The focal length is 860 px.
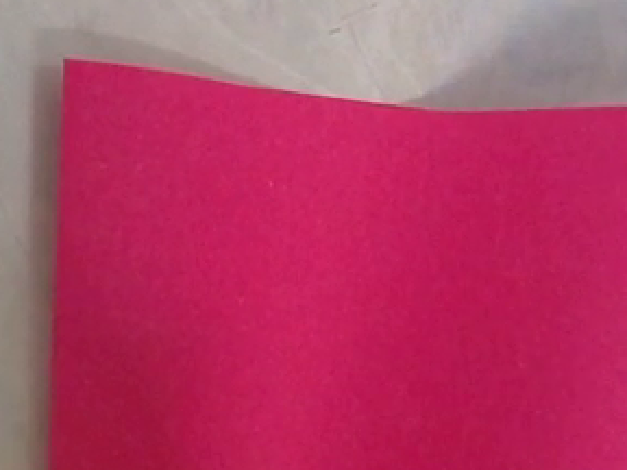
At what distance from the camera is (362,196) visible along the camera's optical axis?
3.75 inches

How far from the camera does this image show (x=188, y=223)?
83 millimetres

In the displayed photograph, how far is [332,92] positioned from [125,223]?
0.03m

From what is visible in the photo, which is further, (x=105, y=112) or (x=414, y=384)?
(x=414, y=384)

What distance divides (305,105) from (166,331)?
0.03 meters

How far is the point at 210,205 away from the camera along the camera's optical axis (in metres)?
0.08

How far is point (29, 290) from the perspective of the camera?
75 mm

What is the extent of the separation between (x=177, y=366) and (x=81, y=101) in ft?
0.09

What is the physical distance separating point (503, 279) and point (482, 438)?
0.066ft

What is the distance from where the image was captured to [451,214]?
103 millimetres

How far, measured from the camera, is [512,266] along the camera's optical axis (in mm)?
109

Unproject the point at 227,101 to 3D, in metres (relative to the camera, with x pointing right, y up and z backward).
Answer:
(-0.008, 0.013, -0.085)

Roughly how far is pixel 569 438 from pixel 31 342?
0.247 ft

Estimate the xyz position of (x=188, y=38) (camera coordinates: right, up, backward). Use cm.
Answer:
(-1.2, 1.9, -8.3)

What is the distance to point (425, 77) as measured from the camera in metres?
0.10

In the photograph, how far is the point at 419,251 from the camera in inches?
3.96

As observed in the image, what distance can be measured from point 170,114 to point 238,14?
0.042 feet

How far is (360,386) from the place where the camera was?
9.7 cm

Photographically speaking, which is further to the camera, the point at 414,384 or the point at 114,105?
the point at 414,384

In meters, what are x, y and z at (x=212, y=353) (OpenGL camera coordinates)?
(-0.010, -0.012, -0.085)

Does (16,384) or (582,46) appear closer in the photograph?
(16,384)
